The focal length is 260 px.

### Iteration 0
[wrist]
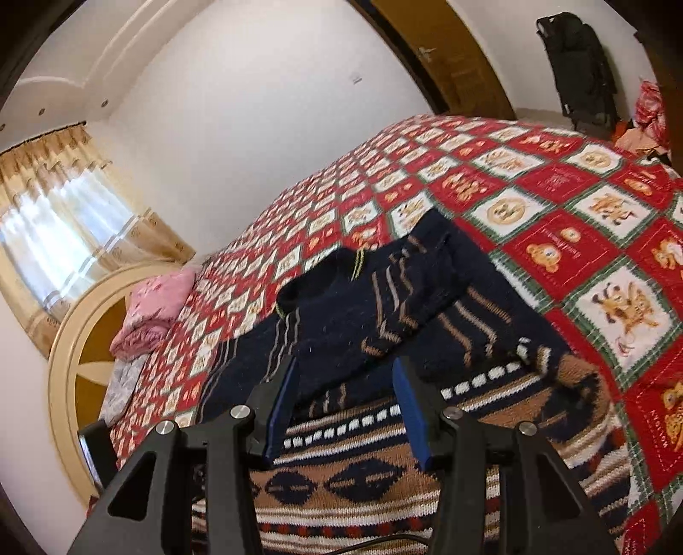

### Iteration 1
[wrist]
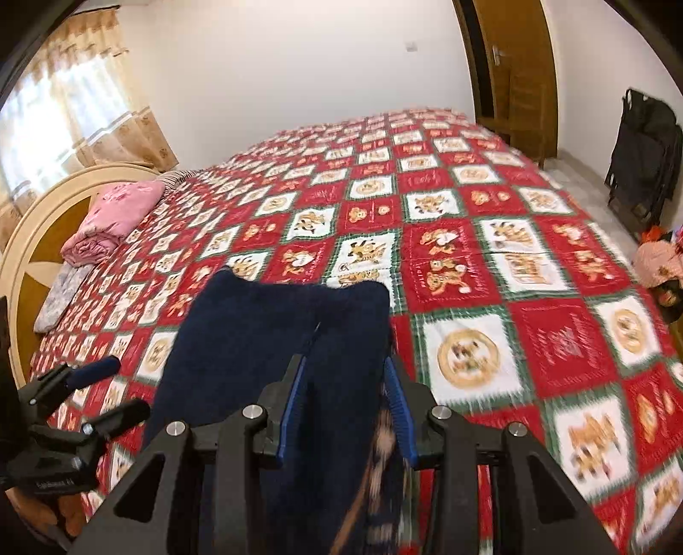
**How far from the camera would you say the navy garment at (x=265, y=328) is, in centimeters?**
~20.9 cm.

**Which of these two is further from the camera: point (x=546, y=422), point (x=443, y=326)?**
Point (x=443, y=326).

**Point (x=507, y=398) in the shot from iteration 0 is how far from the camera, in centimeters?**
~14.2 cm.

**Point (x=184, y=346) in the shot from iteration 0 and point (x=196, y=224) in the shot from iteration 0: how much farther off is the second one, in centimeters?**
~137.6 cm.

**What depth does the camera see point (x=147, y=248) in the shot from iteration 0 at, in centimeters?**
~158.0 cm.

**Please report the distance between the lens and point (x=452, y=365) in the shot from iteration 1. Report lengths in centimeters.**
~19.1 cm.

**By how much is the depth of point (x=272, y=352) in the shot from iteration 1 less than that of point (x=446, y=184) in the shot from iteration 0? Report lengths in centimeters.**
20.3 cm.

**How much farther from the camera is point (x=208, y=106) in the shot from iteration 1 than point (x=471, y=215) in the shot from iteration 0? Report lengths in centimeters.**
117.5 cm.

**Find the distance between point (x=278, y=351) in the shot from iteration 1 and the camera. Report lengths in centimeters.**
~19.4 cm.

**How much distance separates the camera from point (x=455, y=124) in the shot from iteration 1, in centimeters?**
~63.2 cm.

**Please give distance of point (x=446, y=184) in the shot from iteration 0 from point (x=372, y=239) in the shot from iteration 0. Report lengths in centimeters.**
~16.4 cm.

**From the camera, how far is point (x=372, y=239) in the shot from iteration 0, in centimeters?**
~42.4 cm.

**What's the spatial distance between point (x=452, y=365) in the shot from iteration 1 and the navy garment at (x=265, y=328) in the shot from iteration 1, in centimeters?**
~15.5 cm.

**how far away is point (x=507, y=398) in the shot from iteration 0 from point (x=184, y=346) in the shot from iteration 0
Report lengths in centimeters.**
~84.8 cm.

